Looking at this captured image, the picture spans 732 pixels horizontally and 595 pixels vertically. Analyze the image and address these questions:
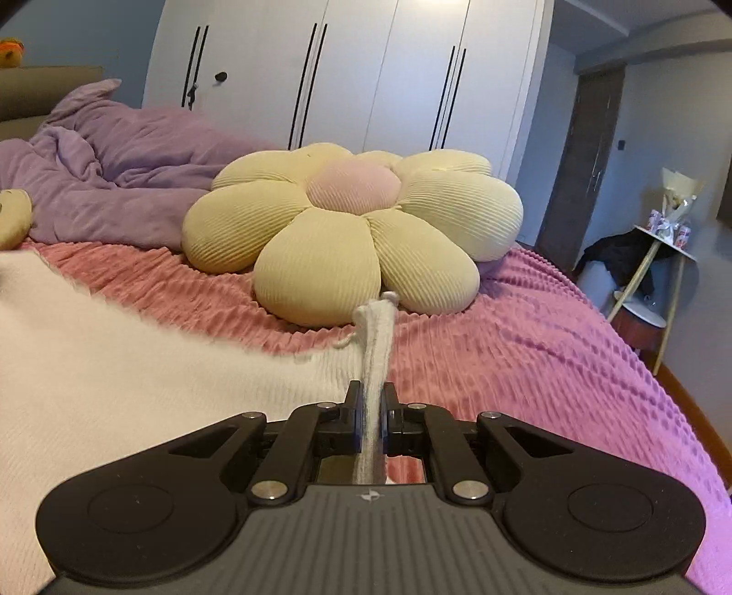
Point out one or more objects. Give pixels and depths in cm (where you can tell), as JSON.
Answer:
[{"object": "small side table", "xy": [664, 238]}, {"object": "sweater", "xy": [137, 366]}, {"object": "yellow flower pillow", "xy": [348, 229], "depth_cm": 44.2}]

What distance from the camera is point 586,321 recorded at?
47.7 centimetres

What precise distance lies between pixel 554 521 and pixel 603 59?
3.802 m

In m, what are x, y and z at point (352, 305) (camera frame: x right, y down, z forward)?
(-0.020, -0.004, 0.379)

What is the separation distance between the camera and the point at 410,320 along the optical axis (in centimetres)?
40.6

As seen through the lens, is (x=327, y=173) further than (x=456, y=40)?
No

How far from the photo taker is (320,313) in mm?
365

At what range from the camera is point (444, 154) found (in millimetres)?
579

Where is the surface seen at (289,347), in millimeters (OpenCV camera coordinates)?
(-79, 38, 325)

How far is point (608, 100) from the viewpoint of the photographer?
6.875 feet

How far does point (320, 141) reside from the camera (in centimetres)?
177.1

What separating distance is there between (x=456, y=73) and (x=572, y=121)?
7.247 ft

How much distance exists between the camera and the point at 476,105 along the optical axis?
158.9cm

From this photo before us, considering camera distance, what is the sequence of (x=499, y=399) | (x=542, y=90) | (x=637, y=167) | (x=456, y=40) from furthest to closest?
(x=542, y=90) > (x=637, y=167) > (x=456, y=40) > (x=499, y=399)

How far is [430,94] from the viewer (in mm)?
1599

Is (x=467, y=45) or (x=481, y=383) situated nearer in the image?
(x=481, y=383)

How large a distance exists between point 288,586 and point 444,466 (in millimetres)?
40

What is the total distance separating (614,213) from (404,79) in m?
1.851
